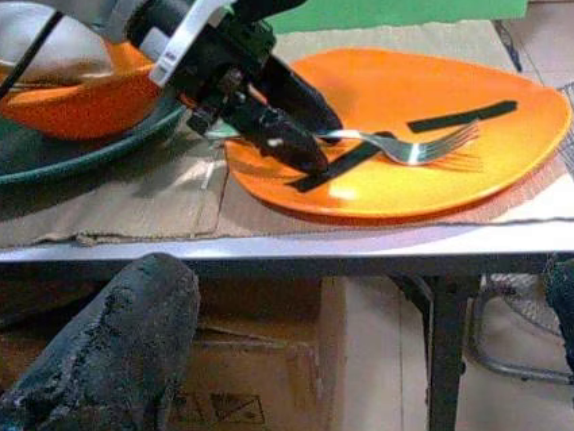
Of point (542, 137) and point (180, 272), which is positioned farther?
point (542, 137)

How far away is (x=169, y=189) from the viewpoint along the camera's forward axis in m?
0.352

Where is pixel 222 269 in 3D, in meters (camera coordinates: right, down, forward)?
(-0.035, 0.029, 0.301)

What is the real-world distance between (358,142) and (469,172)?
76 millimetres

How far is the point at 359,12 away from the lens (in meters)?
0.556

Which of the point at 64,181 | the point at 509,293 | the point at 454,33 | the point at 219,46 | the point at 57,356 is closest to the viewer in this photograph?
the point at 57,356

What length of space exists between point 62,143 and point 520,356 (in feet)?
2.838

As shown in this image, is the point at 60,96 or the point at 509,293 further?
the point at 509,293

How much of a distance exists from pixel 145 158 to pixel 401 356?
2.479ft

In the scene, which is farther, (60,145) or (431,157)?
(60,145)

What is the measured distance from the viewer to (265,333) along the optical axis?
0.529 meters

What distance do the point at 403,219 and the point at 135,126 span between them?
0.721 feet

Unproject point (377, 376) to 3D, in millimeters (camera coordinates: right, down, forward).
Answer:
(163, 291, 980)

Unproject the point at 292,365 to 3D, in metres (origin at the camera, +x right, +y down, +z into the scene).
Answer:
(0.005, 0.146, 0.533)

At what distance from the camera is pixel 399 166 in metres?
0.335

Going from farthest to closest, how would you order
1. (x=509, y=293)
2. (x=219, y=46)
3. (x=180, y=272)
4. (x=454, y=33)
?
(x=509, y=293) > (x=454, y=33) > (x=219, y=46) > (x=180, y=272)

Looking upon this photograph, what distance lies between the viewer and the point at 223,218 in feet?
1.057

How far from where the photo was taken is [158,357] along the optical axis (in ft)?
0.264

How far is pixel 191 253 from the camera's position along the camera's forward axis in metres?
0.303

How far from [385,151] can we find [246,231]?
0.103 m

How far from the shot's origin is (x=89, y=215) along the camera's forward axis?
1.121 feet

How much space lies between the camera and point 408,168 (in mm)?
332

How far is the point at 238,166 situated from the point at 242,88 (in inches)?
1.89
